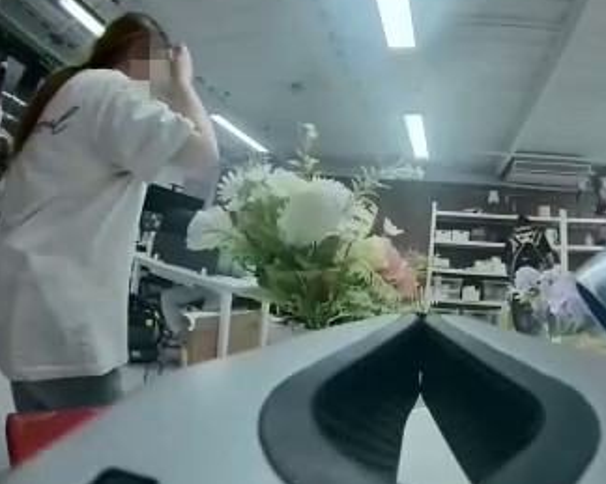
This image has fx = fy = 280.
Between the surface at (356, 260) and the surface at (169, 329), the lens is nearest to the surface at (356, 260).
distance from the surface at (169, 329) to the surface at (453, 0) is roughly 3.37 metres
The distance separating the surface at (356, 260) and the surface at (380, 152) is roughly 4.36 metres.
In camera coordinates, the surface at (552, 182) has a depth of 3.13 metres.
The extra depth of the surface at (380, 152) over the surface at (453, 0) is 2.93 metres.
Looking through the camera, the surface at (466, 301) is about 3.50 metres away.
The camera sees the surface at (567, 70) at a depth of 1.42 metres.
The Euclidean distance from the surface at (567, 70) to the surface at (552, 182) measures 2.41 metres.
